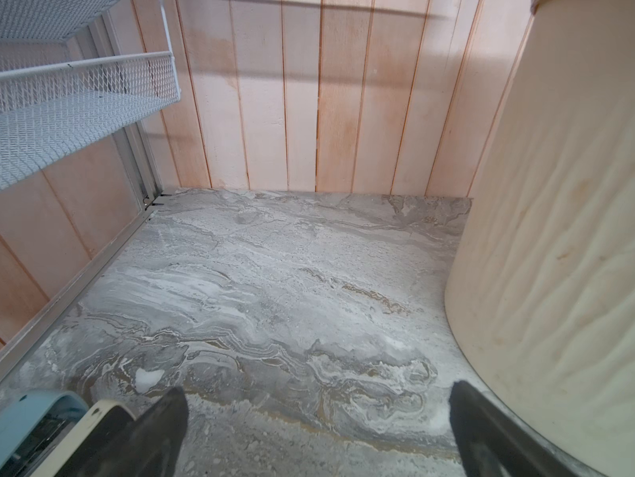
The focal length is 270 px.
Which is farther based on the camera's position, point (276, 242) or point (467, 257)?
point (276, 242)

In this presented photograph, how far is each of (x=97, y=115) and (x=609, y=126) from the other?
314 mm

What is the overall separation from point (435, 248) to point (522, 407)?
18.7cm

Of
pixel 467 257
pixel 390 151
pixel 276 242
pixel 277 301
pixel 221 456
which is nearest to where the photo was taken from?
pixel 221 456

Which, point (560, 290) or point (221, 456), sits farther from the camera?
point (221, 456)

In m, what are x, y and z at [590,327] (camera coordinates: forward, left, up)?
(0.135, -0.140, -0.042)

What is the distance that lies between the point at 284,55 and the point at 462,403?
0.42 meters

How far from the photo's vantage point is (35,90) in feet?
0.53

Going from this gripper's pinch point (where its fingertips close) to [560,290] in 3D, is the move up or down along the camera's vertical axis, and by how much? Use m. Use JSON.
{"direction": "up", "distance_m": 0.027}

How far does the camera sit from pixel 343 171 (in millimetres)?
467

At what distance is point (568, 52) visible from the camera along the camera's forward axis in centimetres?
12.7

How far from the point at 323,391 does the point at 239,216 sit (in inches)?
10.03

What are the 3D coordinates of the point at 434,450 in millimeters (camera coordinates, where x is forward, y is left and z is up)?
(173, -78, -131)

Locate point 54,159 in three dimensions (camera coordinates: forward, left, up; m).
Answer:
(0.176, 0.171, 0.048)

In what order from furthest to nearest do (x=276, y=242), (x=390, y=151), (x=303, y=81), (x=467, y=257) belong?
1. (x=390, y=151)
2. (x=303, y=81)
3. (x=276, y=242)
4. (x=467, y=257)

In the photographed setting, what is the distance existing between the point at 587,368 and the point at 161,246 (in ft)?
1.27

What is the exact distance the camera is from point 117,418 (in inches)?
6.10

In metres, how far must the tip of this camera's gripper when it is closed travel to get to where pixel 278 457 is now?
0.11

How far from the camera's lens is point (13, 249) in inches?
10.89

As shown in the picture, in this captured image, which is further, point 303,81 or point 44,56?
point 303,81

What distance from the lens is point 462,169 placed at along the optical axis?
470mm

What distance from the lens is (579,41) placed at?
0.400ft

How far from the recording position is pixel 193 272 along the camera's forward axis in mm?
294

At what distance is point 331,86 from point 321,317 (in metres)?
0.32

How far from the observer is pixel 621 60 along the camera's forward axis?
10.7 centimetres

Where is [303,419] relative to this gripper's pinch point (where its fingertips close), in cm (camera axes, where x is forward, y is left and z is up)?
(9.2, 1.0, -6.5)

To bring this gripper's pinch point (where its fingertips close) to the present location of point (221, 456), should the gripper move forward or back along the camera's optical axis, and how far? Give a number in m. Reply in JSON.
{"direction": "forward", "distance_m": 0.074}
